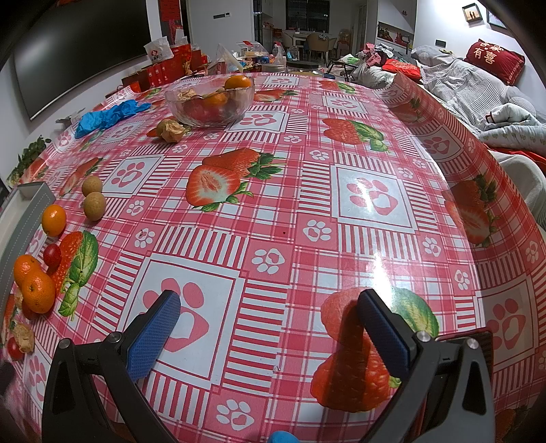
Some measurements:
Please verify whether the lens is less than 42 cm from the surface at [266, 175]. Answer: Yes.
Can you tell me whether the surface at [374, 209] or the surface at [403, 84] is closer to the camera? Answer: The surface at [374, 209].
What's the difference between how far the surface at [316, 69] is and how far the surface at [160, 343] is from the camera? Answer: 45.5 cm.
ok so the surface at [278, 390] and the surface at [131, 115], which one is further away from the camera in this shot Answer: The surface at [131, 115].
